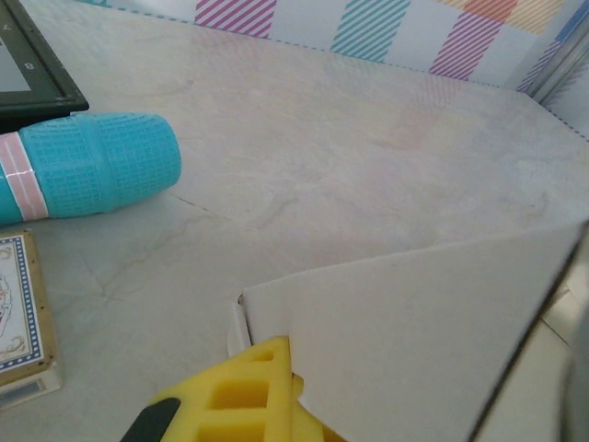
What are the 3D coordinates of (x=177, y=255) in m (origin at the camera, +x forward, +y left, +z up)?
(0.175, 0.054, -0.016)

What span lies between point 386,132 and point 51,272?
0.29 m

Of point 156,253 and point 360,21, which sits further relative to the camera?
point 360,21

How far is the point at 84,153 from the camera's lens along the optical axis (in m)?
0.15

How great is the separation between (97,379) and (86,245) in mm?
62

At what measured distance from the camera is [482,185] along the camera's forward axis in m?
0.33

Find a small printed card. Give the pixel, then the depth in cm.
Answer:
(18, 314), 11.8 cm

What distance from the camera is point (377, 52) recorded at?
494 millimetres

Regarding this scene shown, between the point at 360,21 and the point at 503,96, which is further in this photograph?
the point at 503,96

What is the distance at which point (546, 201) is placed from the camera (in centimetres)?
34.7

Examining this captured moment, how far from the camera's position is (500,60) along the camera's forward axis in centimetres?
57.4

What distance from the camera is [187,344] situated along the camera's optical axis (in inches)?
5.82

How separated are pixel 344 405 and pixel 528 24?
0.68 metres

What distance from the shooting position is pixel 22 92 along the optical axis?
158mm

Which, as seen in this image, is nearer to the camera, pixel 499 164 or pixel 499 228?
pixel 499 228

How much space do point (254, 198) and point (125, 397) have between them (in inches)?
4.94

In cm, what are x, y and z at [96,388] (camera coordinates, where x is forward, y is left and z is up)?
(12.7, 6.9, -5.9)

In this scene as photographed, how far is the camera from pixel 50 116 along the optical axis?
157 mm
